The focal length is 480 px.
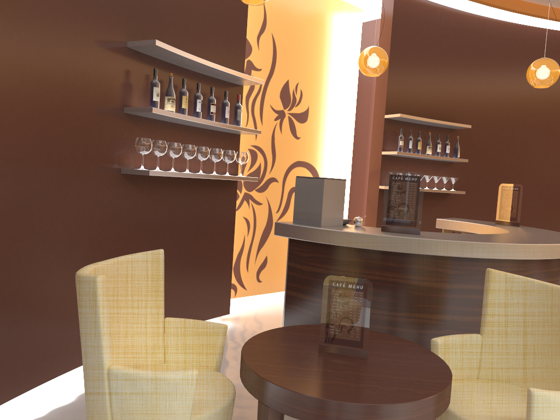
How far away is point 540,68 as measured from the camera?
4.72 m

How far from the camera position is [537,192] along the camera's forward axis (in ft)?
23.2

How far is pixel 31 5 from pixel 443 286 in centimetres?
288

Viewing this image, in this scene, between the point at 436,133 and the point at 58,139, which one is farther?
the point at 436,133

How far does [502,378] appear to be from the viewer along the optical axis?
2452mm

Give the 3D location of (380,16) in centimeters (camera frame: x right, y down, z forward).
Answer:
(146, -283, 708)

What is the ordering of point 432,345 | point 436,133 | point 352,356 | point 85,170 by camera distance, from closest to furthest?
point 352,356 < point 432,345 < point 85,170 < point 436,133

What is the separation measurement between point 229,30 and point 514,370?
3.42 m

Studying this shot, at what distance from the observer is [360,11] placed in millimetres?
6615

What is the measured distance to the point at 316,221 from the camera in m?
3.39

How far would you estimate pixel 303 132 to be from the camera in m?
6.11

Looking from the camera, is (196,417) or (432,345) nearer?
(196,417)

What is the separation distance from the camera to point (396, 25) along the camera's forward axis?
592 cm

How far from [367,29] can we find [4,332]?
20.5ft

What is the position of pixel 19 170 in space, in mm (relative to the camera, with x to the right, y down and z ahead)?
(-1395, -210, 2601)

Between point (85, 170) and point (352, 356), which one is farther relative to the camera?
point (85, 170)

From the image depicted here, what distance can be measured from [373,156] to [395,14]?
1724mm

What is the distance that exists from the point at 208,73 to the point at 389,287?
2.26 m

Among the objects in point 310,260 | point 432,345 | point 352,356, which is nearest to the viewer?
point 352,356

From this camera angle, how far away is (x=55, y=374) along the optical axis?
2.98 metres

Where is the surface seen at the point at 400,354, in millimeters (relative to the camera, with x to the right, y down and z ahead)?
(525, 632, 2119)

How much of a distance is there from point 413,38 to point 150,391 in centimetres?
560

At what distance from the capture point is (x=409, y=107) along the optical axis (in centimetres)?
617
